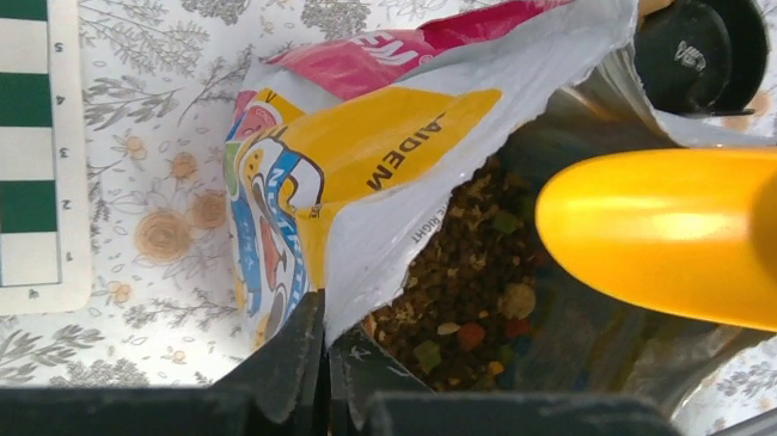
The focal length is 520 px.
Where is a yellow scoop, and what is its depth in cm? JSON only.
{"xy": [691, 229], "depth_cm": 15.1}
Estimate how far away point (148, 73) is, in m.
0.38
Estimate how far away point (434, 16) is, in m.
0.45
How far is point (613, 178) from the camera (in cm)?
16.3
